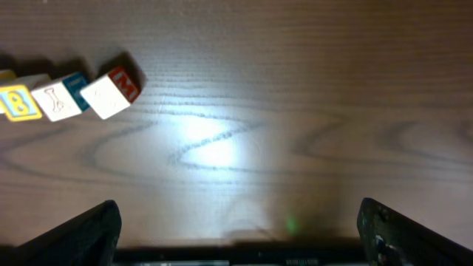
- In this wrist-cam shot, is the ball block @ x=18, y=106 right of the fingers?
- No.
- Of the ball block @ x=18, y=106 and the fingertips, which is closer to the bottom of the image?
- The fingertips.
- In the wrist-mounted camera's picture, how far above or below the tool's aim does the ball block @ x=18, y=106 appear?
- Up by 0.8 centimeters.
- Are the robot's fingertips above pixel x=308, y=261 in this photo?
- Yes.
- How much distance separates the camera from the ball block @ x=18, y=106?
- 19.9 centimeters.
